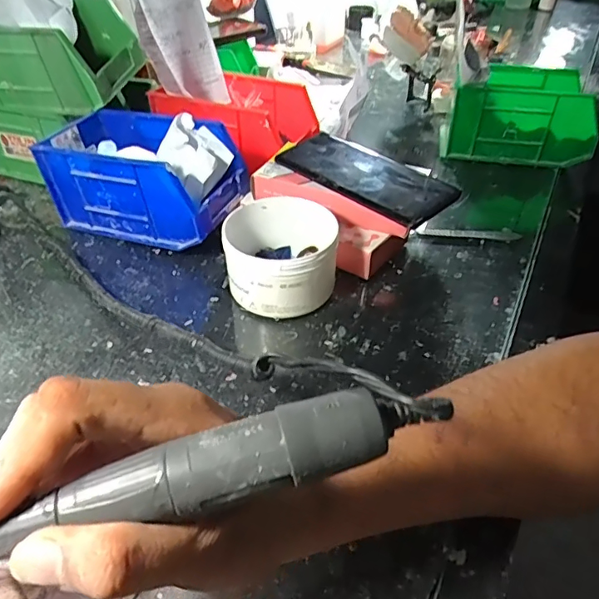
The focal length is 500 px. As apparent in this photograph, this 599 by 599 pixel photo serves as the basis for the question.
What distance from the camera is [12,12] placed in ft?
1.828

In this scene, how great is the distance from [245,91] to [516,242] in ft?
1.173

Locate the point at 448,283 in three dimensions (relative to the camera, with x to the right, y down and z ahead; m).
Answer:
(0.130, -0.014, 0.442)

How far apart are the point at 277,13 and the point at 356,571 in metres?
1.019

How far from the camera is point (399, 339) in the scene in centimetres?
39.2

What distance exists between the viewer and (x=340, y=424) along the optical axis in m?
0.168

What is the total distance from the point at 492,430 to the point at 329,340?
0.163m

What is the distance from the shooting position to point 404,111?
0.736 metres

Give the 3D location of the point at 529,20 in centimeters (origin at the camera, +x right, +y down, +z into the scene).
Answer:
(47.2, -57.2, 103.4)

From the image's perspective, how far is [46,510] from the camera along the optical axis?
0.163 metres

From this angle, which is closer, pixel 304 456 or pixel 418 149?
pixel 304 456

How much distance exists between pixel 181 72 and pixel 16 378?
38.9cm

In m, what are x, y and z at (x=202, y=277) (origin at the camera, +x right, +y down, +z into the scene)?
(-0.087, -0.020, 0.453)

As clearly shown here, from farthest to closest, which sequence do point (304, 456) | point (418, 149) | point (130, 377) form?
1. point (418, 149)
2. point (130, 377)
3. point (304, 456)

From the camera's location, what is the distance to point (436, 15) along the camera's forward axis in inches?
46.06

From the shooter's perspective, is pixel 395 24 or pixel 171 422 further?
pixel 395 24

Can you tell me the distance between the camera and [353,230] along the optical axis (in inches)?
17.80

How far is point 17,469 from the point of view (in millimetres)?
158

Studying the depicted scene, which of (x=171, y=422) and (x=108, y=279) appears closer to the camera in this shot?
(x=171, y=422)

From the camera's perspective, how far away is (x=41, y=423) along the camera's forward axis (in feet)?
0.526

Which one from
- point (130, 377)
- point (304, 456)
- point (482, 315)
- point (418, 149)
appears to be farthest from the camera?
point (418, 149)

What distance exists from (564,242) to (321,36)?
0.738 metres

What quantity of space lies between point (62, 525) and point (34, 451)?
2.5 cm
